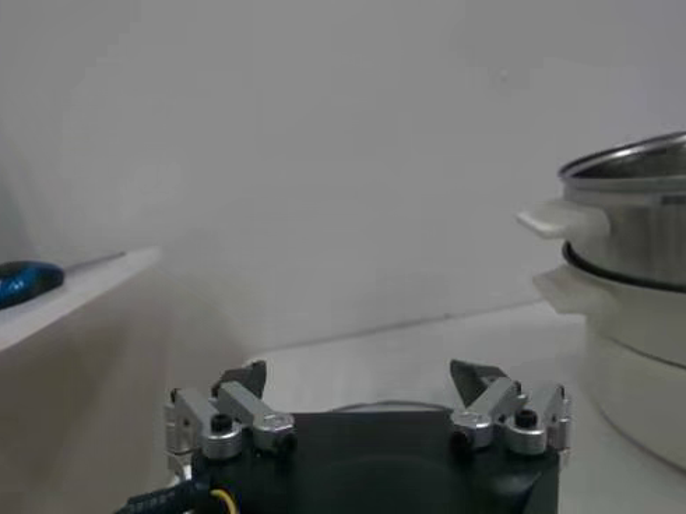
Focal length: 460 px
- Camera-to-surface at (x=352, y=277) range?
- ~69.0 centimetres
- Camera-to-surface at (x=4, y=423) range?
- ~79.2 centimetres
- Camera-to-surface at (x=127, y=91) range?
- ~64.7 centimetres
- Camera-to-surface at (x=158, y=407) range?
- ~76.5 centimetres
